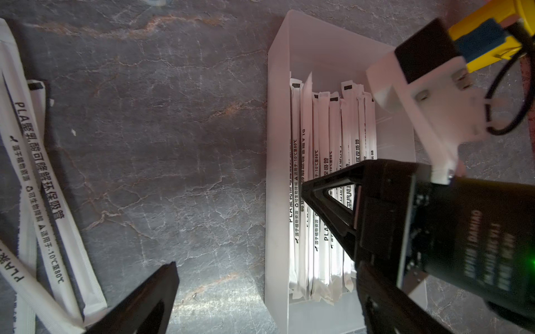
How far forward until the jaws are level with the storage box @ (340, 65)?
The storage box @ (340, 65) is 237 millimeters ahead.
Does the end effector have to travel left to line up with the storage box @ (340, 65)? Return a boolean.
false
